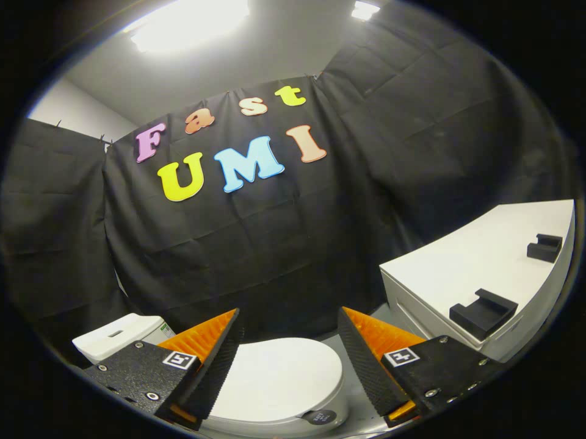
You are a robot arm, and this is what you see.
please estimate depth for the spot at pixel [282, 133]
Use inches. Number only.
Answer:
47.2
What's the 3D distance the spot at pixel [425, 228] to the spot at pixel [282, 133]? Use inches. Number only.
Answer:
43.1
Work out how far the spot at pixel [461, 208] is from the camera's viewpoint. Use inches. Number only.
Answer:
28.1
How far from the camera would you say the spot at pixel [237, 138] is? Use inches. Number only.
Answer:
45.7
Report the depth value at the spot at pixel [204, 192]. Use inches. Number only.
Answer:
43.0
The spot at pixel [187, 129] — depth? Use inches. Number only.
Answer:
45.0
Tell me the distance from the viewpoint to the spot at pixel [304, 178]. Use inches. Number only.
Answer:
46.0
